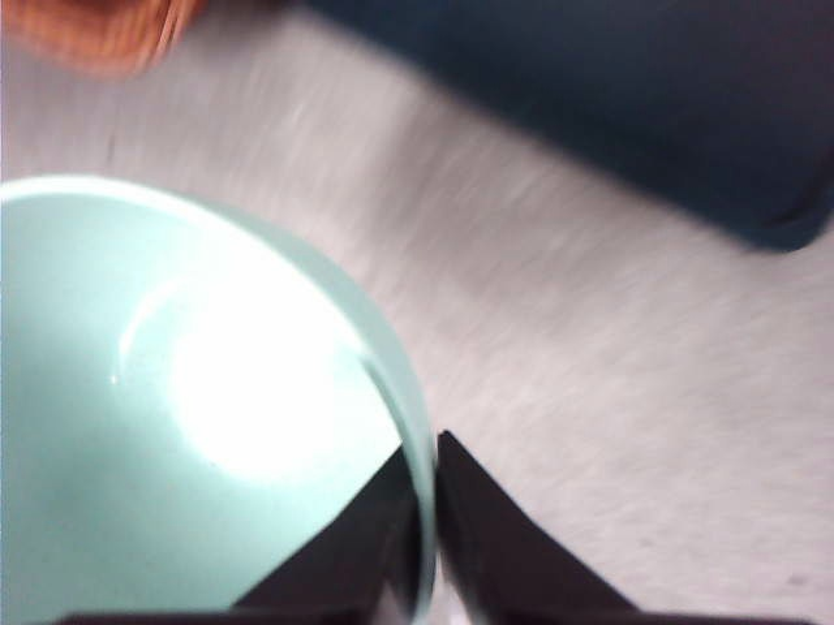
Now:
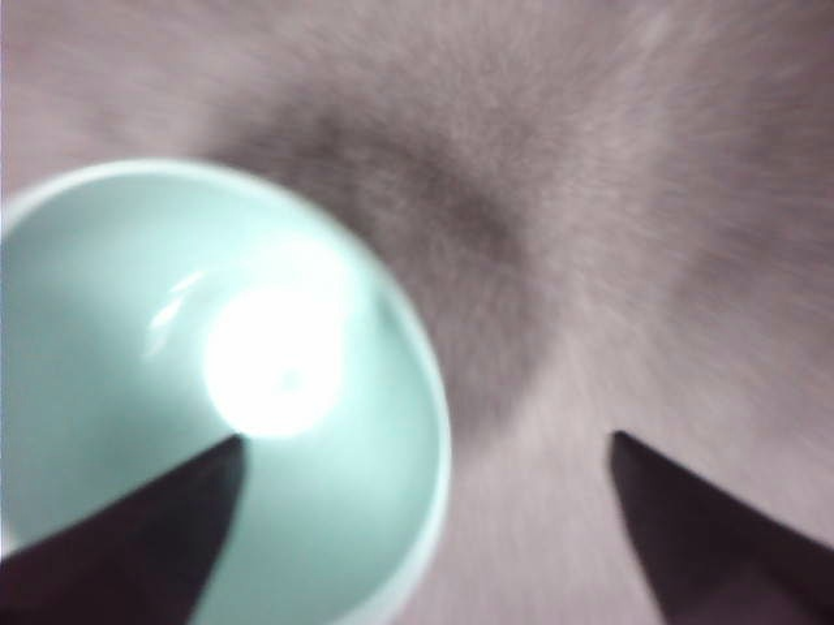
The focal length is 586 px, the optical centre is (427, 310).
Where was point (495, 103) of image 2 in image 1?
[465, 270]
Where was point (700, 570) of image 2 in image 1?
on the gripper
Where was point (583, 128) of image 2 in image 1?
[512, 290]
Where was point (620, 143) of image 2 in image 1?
[532, 300]
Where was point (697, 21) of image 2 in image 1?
[576, 243]
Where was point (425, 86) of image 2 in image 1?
[426, 256]
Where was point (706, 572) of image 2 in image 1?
on the gripper
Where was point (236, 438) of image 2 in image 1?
on the gripper
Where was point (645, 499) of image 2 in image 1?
on the gripper
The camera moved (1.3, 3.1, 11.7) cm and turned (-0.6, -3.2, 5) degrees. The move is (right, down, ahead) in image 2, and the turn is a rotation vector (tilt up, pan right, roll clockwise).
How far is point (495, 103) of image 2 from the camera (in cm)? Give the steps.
Match in image 1: (465, 270)
Lens distortion: small
Without the rotation = (465, 270) rotated by (0.6, 3.2, -5) degrees = (494, 259)
Disparity in y = 259 − 103 = 156 px
Pixels from centre = 259 − 310 = -51 px
Depth = (focal length × move down − pixels from centre × move ahead) ÷ disparity = (586 × 3.1 − (-51) × 11.7) ÷ 156 = (1816.6 − (-596.7)) ÷ 156 = 2413.3 ÷ 156 = 15.5 cm
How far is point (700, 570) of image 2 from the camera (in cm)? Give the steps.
Match in image 1: it moves with the camera, so can't triangulate
Estimated depth ≈ 9.0 cm
